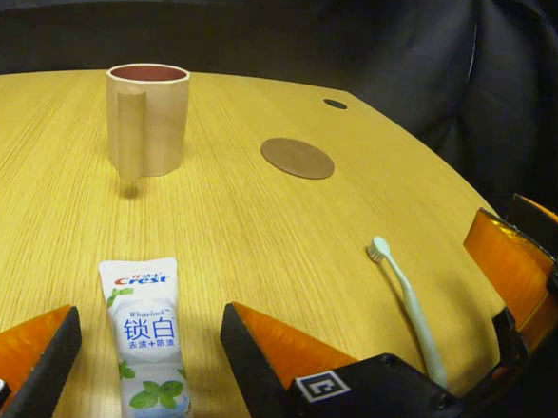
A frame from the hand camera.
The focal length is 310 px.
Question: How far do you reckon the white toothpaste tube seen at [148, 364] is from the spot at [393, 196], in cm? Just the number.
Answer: 31.7

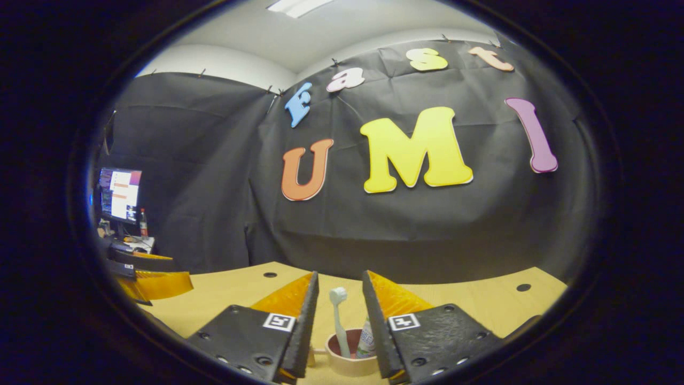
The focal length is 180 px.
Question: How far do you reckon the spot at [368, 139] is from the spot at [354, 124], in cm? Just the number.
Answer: 13.4

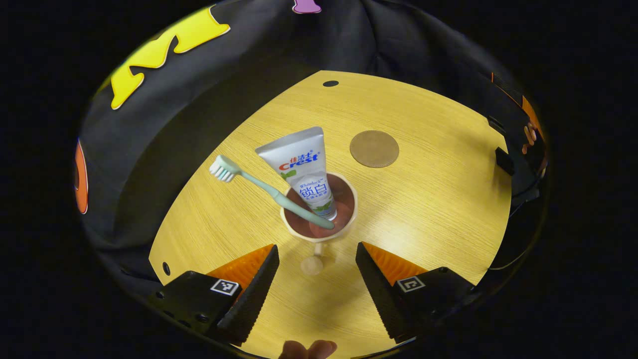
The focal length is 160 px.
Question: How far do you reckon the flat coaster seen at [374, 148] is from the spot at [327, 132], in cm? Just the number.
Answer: 11.9

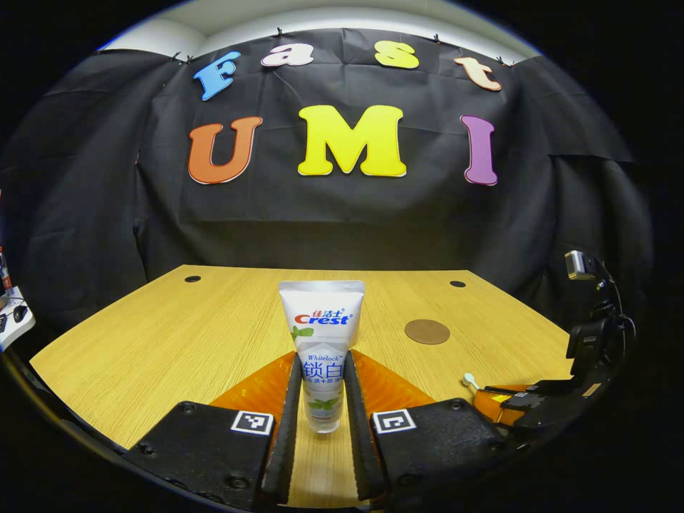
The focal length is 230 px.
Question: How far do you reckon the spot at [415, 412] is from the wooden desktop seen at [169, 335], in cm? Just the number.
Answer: 40.6

